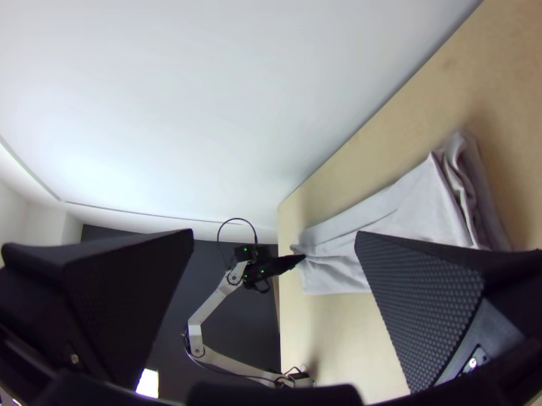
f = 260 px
Say the depth of the spot at <330, 272>.
a) 42 centimetres
b) 28 centimetres
c) 65 centimetres
d) 99 centimetres
c) 65 centimetres

Say whether the spot at <360, 19> sits closer to the lens than the spot at <360, 119> does.
a) No
b) Yes
b) Yes

At what distance from the camera does the spot at <339, 324> appear?
a) 58 centimetres
b) 18 centimetres
c) 32 centimetres
a) 58 centimetres

Tell me the distance from the camera to the spot at <167, 342>.
a) 162 centimetres
b) 82 centimetres
a) 162 centimetres

Depth of the spot at <120, 159> from the viewer?
a) 42 centimetres
b) 25 centimetres
c) 15 centimetres
d) 71 centimetres
d) 71 centimetres

